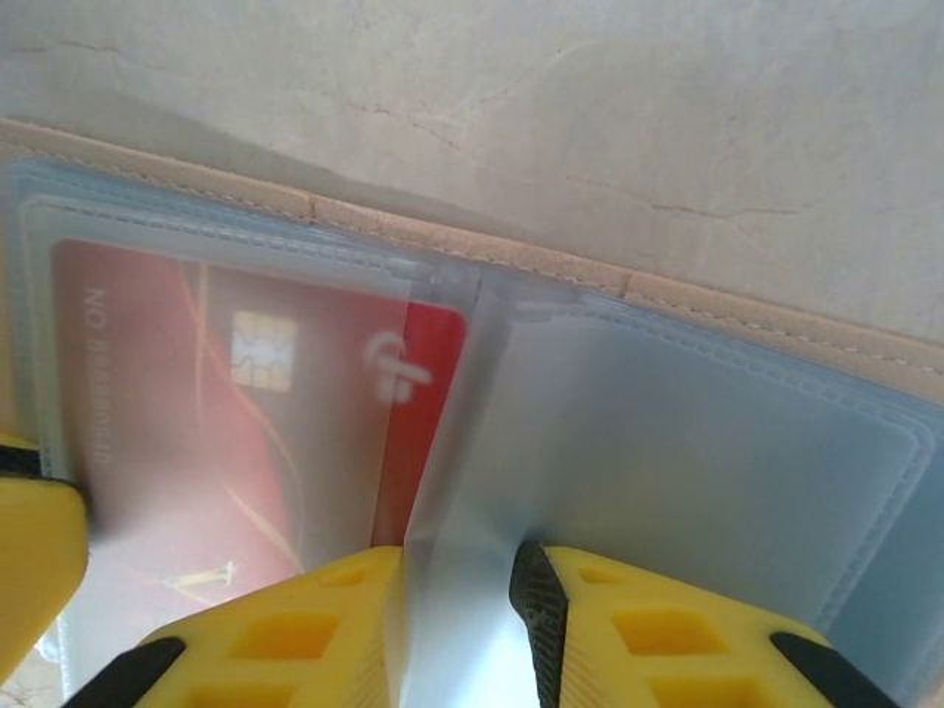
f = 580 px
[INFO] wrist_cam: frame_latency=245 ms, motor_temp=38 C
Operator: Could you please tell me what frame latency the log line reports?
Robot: The log line reports a frame latency of 245 ms.
Operator: Does the extended centerline of the gripper come within 2 cm of the red card at (251, 413)? Format: JSON
Robot: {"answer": false}
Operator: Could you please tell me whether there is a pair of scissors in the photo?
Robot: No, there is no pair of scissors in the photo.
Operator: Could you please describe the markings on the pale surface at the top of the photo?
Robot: The pale surface has thin, reddish-brown, crack-like lines on it.
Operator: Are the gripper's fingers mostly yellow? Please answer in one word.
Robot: Yes
